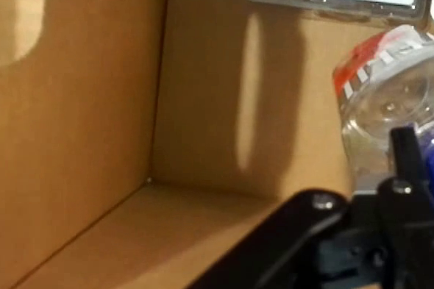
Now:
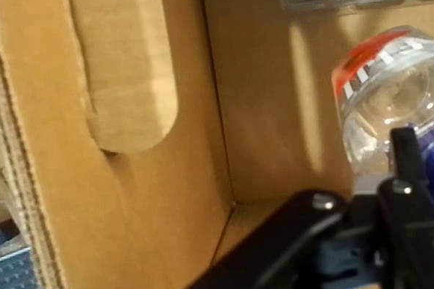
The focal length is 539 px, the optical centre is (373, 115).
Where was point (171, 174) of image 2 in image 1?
[53, 116]
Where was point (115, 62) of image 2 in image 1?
out of view
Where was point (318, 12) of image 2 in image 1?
[280, 8]
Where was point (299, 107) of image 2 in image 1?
[238, 99]
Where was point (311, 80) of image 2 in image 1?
[257, 75]
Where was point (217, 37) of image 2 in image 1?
[174, 7]
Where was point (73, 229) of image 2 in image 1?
out of view
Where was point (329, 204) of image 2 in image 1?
on the gripper
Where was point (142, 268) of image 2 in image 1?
out of view
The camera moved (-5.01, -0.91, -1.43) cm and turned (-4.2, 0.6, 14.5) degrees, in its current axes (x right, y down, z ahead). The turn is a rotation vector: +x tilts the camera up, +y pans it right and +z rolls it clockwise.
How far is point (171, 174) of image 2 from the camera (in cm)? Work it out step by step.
Same point in image 1: (53, 116)
Lens distortion: small
Without the rotation = (53, 116) rotated by (4.2, -0.6, -14.5) degrees = (52, 158)
Parallax in x = 52 - 171 = -119 px
Pixels from centre = 52 - 373 = -321 px
Depth = (focal length * move right - pixels from centre * move ahead) / parallax = (539 * (-5.01) - (-321) * (-1.43)) / (-119) = (-2700.39 - 459.03) / (-119) = -3159.42 / (-119) = 26.5 cm
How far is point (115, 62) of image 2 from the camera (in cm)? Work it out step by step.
Same point in image 1: out of view, so can't triangulate
Depth by eye: about 18.7 cm
